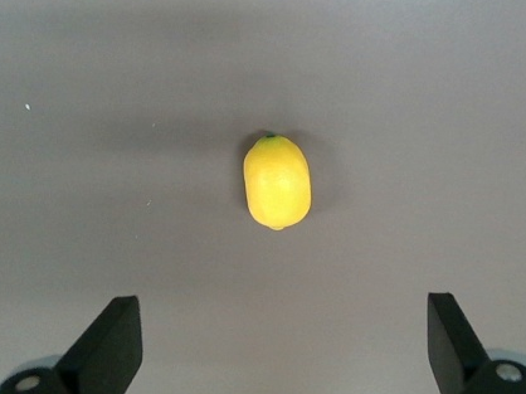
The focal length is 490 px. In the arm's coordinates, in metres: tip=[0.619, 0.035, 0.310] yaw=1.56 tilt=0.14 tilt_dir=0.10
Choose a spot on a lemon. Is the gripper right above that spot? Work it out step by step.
Lemon: at (278, 181)
Spot straight below the gripper: (296, 104)
Gap right in the image: about -0.016 m
Gap up in the image: about -0.057 m
Image right, in the arm's axes = (cos(yaw), sin(yaw)) = (cos(1.56), sin(1.56)) = (0.011, 1.000)
Image up, in the arm's axes = (-sin(yaw), cos(yaw)) = (-1.000, 0.011)
Move = gap right * image right + gap up * image up = -0.016 * (0.011, 1.000) + (-0.057) * (-1.000, 0.011) = (0.057, -0.017) m
New position = tip + move = (0.619, 0.035) + (0.057, -0.017) = (0.676, 0.018) m
Length of the move = sqrt(0.057^2 + (-0.017)^2) = 0.059 m
Lined up (within 0.02 m)? 0.059 >= 0.02, so no
